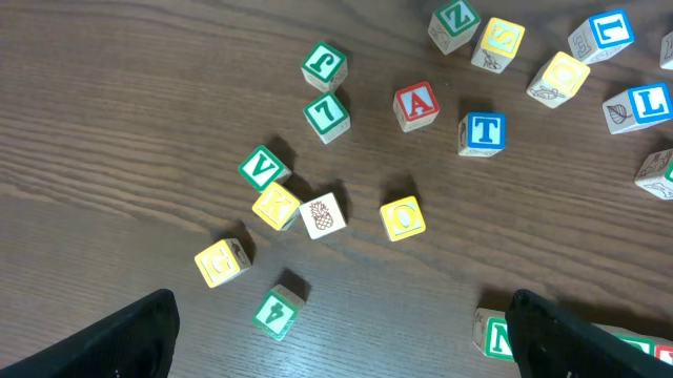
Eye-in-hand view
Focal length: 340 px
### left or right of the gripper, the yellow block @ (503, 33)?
I'd say right.

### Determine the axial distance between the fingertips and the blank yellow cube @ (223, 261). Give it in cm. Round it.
Estimated 15 centimeters.

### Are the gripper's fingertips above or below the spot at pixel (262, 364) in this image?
In the image, the gripper's fingertips are above the spot at pixel (262, 364).

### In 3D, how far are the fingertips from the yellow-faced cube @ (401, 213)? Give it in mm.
Approximately 187 millimeters.

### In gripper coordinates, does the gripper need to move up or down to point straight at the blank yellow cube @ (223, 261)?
You'd move down.

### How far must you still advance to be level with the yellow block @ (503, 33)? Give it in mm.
Roughly 245 millimeters ahead of the tips.

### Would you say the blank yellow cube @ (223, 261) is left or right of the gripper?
Left, as far as I can tell.

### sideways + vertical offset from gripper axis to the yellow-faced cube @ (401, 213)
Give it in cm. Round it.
Move 5 centimeters right and 7 centimeters down.

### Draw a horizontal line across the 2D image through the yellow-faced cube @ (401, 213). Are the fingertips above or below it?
The fingertips appear below the yellow-faced cube @ (401, 213) in the 2D image.

